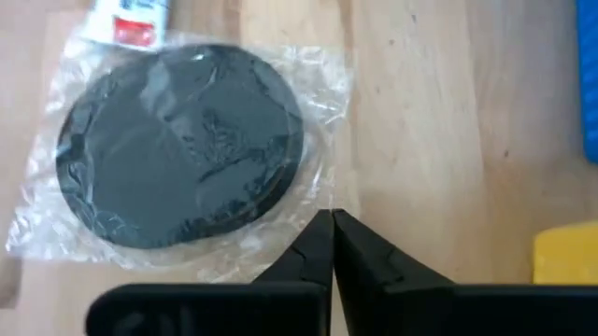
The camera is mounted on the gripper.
Find the distance between the point at (308, 189) and the camera. Use inches. A rough figure will do.
Around 5 in
Tell me if the point at (536, 276) is nearer to the camera than 9 in.
Yes
Guess how far the point at (329, 259) is from the lens. Use inches. A rough figure will do.
Around 3 in
How far back from the lens is the point at (308, 135)? Use inches. A rough figure will do.
Around 5 in
Work out how far the point at (37, 83) is from the point at (536, 276). Use inches. A rough figure will do.
Around 8 in
What depth would a depth sensor at the camera report for the point at (37, 83)? Use inches. A rough figure will do.
Around 5 in
Let me know the depth of the point at (231, 162). Use inches. A rough figure will do.
Around 5 in
